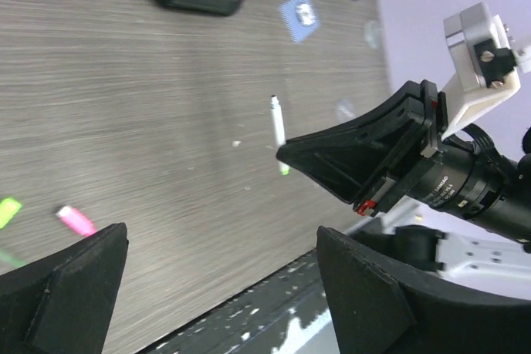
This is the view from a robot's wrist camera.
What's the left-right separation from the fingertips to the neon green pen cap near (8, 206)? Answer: left by 17.4 centimeters
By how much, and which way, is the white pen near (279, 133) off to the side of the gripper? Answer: right by 5.1 centimeters
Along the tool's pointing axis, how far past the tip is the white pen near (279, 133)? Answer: approximately 15.0 centimeters
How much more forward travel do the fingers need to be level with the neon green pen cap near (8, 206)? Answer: approximately 7.9 centimeters
